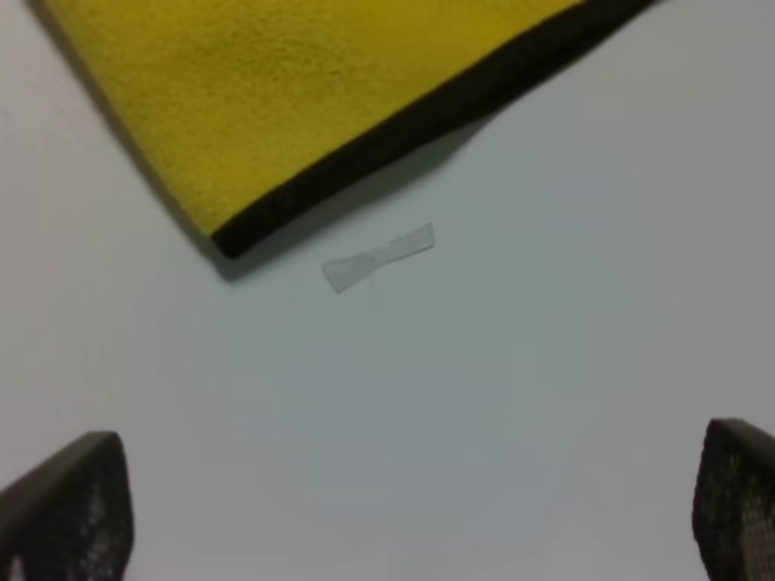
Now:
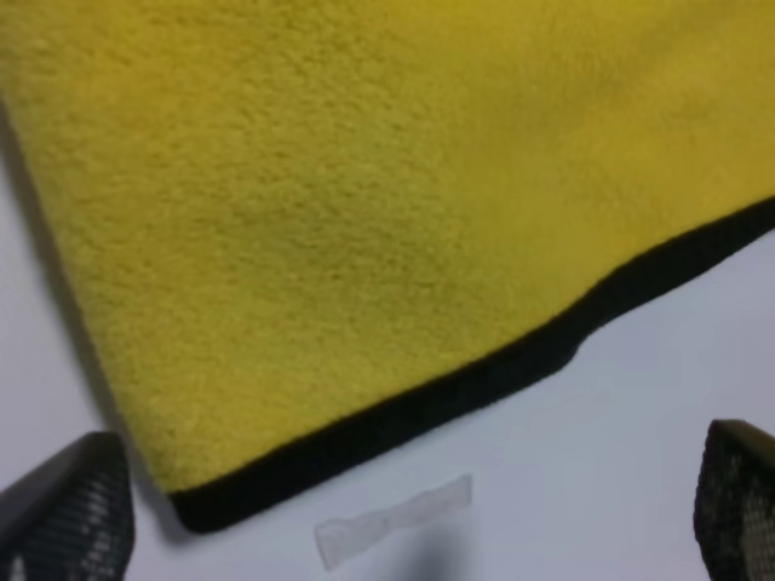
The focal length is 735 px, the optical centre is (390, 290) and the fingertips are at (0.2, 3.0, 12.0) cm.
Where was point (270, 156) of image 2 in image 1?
[208, 8]
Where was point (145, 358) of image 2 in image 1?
[171, 149]
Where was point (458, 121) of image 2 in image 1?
out of view
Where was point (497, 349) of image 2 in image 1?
[399, 109]
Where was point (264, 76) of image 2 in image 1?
out of view
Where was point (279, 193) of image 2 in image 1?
[219, 29]
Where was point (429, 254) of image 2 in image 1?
[330, 50]
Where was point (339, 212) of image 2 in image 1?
[262, 33]
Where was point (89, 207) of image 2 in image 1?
[113, 62]
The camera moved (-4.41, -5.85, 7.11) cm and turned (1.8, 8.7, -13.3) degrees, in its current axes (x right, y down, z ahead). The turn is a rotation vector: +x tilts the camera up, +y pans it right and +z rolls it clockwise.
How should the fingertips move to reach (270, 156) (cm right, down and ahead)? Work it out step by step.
Match in image 1: (208, 8)
Lens distortion: small
Without the rotation = (208, 8) rotated by (-1.8, -8.7, 13.3) degrees = (159, -26)
Disparity in y = -26 − 156 = -182 px
Pixels from centre = -26 − 290 = -316 px
Depth = (focal length × move down − pixels from centre × move ahead) / disparity = (735 × (-5.85) − (-316) × 7.11) / (-182) = (-4299.75 − (-2246.76)) / (-182) = -2052.99 / (-182) = 11.3 cm
Right of the camera = (x − centre x) × depth / focal length = (270 − 390) × 11.3 / 735 = -1.8 cm
Down from the camera = (y − centre y) × depth / focal length = (156 − 290) × 11.3 / 735 = -2.1 cm
Offset = (right, down, depth) − fingertips = (-1.8, -2.1, 11.3) − (0.2, 3.0, 12.0) = (-2.0, -5.1, -0.7) cm
Would the fingertips close on that exact spot? no
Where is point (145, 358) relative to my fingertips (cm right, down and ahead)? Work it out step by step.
Match in image 1: (171, 149)
Lens distortion: small
Without the rotation = (171, 149) rotated by (-1.8, -8.7, 13.3) degrees = (84, 103)
Disparity in y = 103 − 358 = -255 px
Pixels from centre = 103 − 290 = -187 px
Depth = (focal length × move down − pixels from centre × move ahead) / disparity = (735 × (-5.85) − (-187) × 7.11) / (-255) = (-4299.75 − (-1329.57)) / (-255) = -2970.18 / (-255) = 11.6 cm
Right of the camera = (x − centre x) × depth / focal length = (145 − 390) × 11.6 / 735 = -3.9 cm
Down from the camera = (y − centre y) × depth / focal length = (358 − 290) × 11.6 / 735 = 1.1 cm
Offset = (right, down, depth) − fingertips = (-3.9, 1.1, 11.6) − (0.2, 3.0, 12.0) = (-4.1, -1.9, -0.4) cm
Would the fingertips close on that exact spot? no
